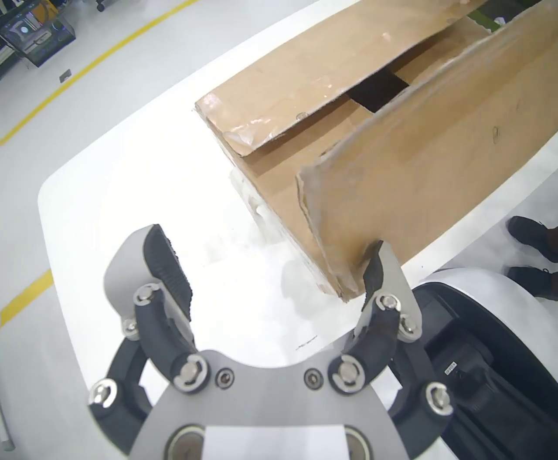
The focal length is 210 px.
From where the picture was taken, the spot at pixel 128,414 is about 6.2 cm away.
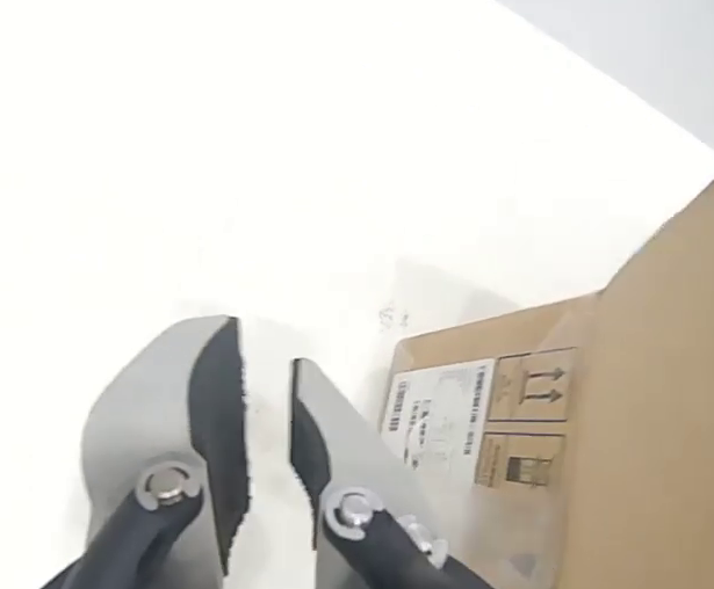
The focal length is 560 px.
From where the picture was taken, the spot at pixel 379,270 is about 38.8 cm away.
